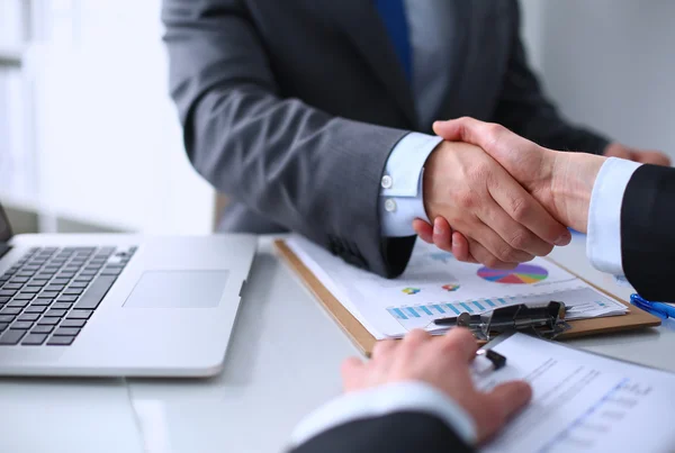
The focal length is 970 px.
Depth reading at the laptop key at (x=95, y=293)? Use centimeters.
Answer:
roughly 75.4 cm
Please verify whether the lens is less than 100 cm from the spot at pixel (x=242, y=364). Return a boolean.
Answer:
true
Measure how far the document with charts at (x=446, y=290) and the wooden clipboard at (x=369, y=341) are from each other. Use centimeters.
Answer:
roughly 11.5 cm
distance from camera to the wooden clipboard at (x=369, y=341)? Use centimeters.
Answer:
roughly 69.7 cm
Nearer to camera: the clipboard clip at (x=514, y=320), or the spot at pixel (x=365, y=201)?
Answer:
the clipboard clip at (x=514, y=320)
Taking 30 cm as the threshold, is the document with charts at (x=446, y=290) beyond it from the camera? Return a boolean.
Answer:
true
